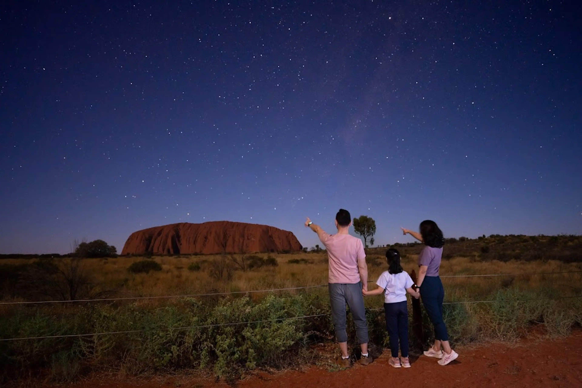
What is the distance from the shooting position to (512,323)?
620cm

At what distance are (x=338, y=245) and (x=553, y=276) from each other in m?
12.4

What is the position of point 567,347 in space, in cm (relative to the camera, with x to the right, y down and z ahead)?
(459, 255, 570)

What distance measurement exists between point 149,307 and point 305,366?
4826 millimetres

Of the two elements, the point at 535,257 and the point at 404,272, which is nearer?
the point at 404,272

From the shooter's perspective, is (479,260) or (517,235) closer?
(479,260)

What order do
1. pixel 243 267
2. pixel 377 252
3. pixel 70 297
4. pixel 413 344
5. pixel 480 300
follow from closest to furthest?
pixel 413 344 → pixel 480 300 → pixel 70 297 → pixel 243 267 → pixel 377 252

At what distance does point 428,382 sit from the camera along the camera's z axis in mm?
4363

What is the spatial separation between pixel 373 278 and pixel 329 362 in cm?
914

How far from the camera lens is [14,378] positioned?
15.6ft

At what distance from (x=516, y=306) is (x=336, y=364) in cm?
382

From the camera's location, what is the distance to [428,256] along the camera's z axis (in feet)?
15.4

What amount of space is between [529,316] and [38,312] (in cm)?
882

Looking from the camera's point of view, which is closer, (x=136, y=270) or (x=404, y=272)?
(x=404, y=272)

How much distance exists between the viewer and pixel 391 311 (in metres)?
4.70

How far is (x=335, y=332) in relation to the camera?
4742 mm

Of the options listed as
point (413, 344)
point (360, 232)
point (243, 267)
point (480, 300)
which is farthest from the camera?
point (360, 232)

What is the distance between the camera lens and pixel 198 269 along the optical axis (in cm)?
2281

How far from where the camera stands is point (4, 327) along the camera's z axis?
541 centimetres

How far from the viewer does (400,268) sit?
15.6 feet

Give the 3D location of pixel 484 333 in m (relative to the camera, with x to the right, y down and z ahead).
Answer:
(3.47, 2.49, 6.12)

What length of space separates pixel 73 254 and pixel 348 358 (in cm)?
1128

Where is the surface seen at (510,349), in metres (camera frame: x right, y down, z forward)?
(3.60, 2.56, 5.63)
